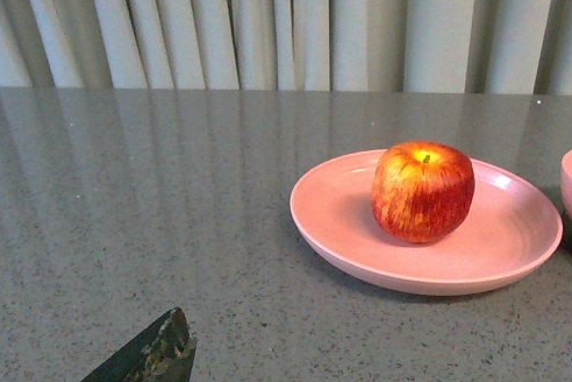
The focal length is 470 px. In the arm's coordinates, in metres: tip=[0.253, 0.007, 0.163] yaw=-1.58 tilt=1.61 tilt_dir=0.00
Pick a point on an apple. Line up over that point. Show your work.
Apple: at (423, 192)
Where the gripper would land: below the picture
Gap right in the picture ≈ 0.050 m
Gap up in the picture ≈ 0.188 m
Picture right, in the arm's axes = (cos(yaw), sin(yaw)) = (cos(-1.58), sin(-1.58)) = (-0.009, -1.000)
Picture up, in the arm's axes = (-sin(yaw), cos(yaw)) = (1.000, -0.009)
Move = gap right × picture right + gap up × picture up = 0.050 × (-0.009, -1.000) + 0.188 × (1.000, -0.009) = (0.188, -0.052) m
Goal = tip + move = (0.253, 0.007) + (0.188, -0.052) = (0.441, -0.045) m
Length of the move = √(0.188² + (-0.052)²) = 0.195 m
Lined up before moving (within 0.02 m)? 0.195 ≥ 0.02, so no
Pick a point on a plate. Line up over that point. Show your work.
Plate: at (335, 217)
Where the gripper would land: below the picture
Gap right in the picture ≈ -0.004 m
Gap up in the picture ≈ 0.237 m
Picture right, in the arm's axes = (cos(yaw), sin(yaw)) = (cos(-1.58), sin(-1.58)) = (-0.009, -1.000)
Picture up, in the arm's axes = (-sin(yaw), cos(yaw)) = (1.000, -0.009)
Move = gap right × picture right + gap up × picture up = -0.004 × (-0.009, -1.000) + 0.237 × (1.000, -0.009) = (0.237, 0.002) m
Goal = tip + move = (0.253, 0.007) + (0.237, 0.002) = (0.490, 0.009) m
Length of the move = √(0.237² + 0.002²) = 0.237 m
Lined up before moving (within 0.02 m)? 0.237 ≥ 0.02, so no
